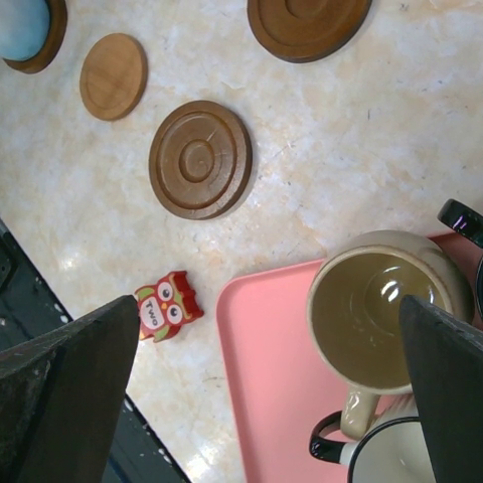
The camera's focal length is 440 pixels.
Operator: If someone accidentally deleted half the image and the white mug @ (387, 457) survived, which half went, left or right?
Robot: left
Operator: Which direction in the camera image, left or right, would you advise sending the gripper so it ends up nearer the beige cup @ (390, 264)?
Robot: right
